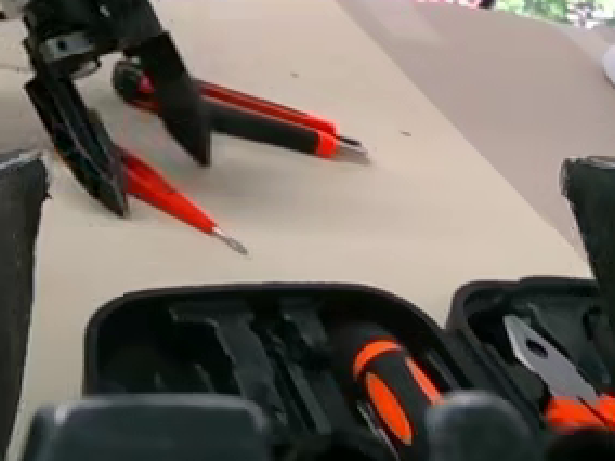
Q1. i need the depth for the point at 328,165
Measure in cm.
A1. Maybe 48.7 cm.

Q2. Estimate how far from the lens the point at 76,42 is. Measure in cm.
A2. Its depth is about 37.5 cm.

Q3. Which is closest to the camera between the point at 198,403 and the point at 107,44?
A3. It's the point at 198,403.

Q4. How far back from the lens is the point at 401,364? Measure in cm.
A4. I'd say 31.7 cm.

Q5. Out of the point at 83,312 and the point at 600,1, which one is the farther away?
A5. The point at 600,1 is further.

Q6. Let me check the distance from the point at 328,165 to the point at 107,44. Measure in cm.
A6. Roughly 15.3 cm.

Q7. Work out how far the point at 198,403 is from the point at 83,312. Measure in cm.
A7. Looks like 28.2 cm.

